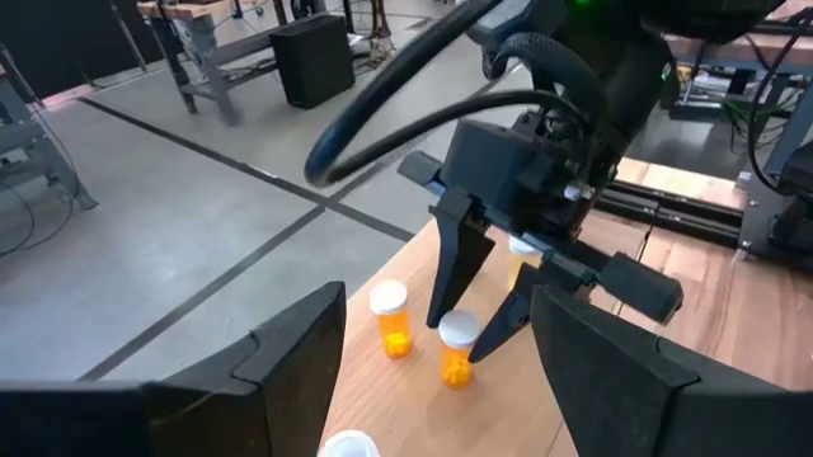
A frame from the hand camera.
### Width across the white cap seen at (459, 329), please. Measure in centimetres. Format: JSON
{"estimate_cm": 2.6}

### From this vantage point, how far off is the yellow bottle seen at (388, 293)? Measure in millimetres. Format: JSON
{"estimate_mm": 291}

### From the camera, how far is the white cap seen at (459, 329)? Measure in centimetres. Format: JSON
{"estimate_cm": 26.1}

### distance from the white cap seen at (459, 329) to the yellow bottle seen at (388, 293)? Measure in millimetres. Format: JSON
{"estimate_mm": 58}

